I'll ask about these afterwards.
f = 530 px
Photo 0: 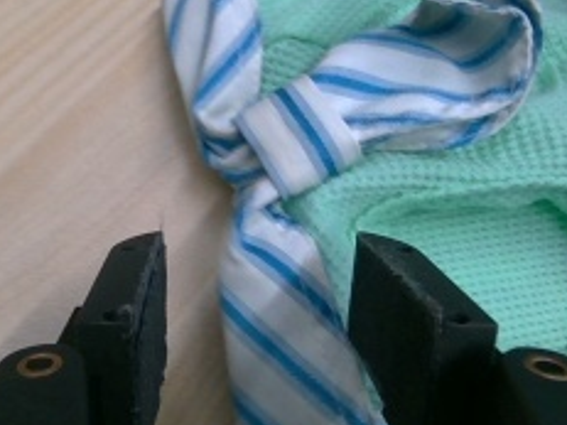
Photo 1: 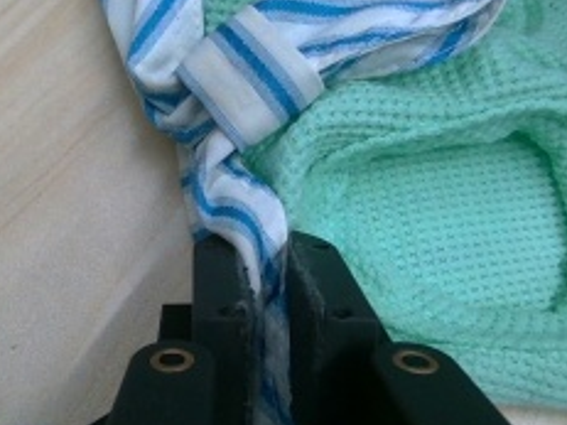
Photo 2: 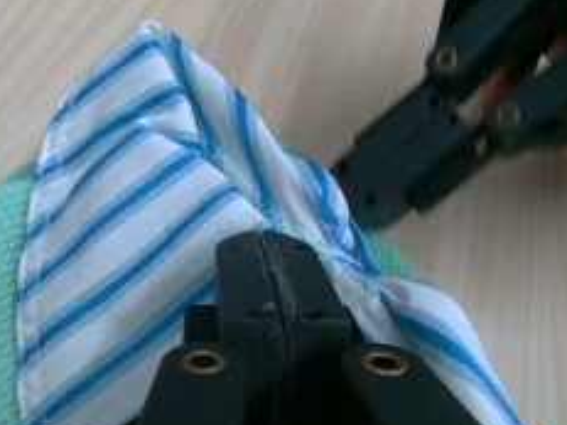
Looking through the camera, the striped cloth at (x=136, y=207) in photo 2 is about 117 mm away.
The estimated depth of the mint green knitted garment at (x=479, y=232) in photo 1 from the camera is 110 mm.
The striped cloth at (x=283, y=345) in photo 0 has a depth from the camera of 99 mm.
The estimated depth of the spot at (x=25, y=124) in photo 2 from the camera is 175 mm.
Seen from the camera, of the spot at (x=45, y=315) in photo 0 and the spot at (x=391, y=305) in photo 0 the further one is the spot at (x=45, y=315) in photo 0.
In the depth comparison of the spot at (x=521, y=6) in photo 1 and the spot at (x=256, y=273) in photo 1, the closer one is the spot at (x=256, y=273) in photo 1.
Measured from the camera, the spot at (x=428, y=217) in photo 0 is 143 mm away.
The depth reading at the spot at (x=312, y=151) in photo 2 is 206 mm.
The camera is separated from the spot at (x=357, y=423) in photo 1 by 75 mm.
